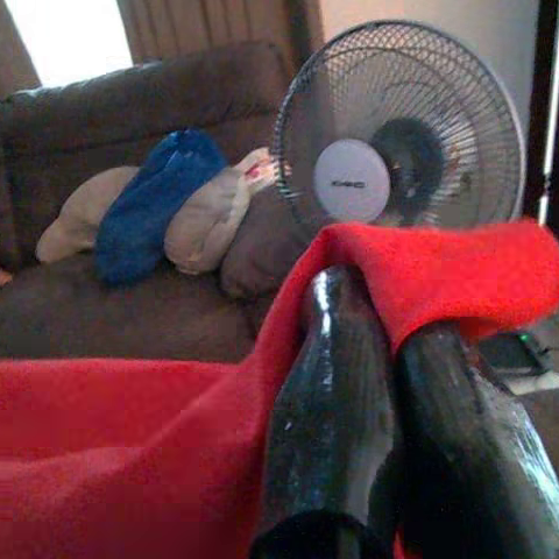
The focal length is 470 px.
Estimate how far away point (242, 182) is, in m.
1.080
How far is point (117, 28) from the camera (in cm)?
144.2
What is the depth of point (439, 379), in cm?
6.0
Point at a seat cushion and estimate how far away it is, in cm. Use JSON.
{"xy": [56, 311], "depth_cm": 100.2}
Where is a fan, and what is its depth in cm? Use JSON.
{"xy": [397, 131], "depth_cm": 60.9}
